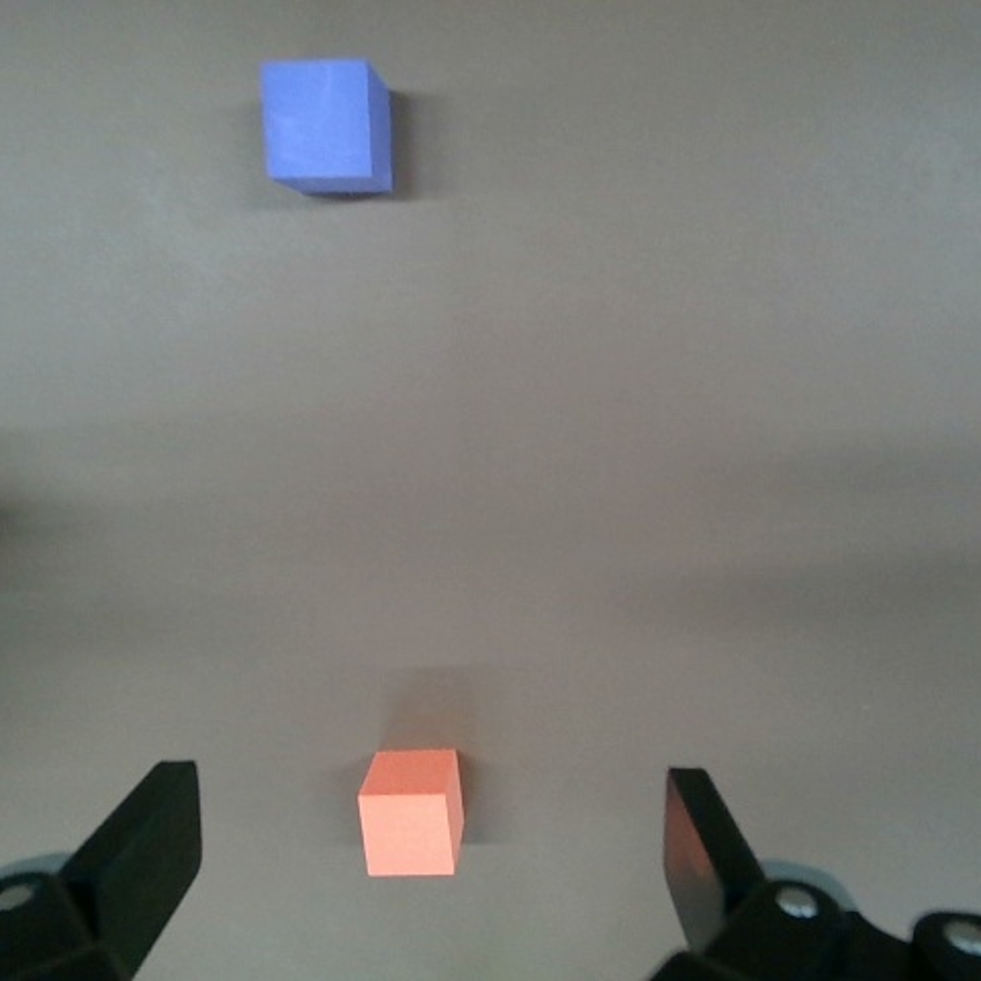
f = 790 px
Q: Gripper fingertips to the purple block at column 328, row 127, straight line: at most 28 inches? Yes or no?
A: Yes.
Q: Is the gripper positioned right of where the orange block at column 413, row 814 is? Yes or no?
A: Yes.
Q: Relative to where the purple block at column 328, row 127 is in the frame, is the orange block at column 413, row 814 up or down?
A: down
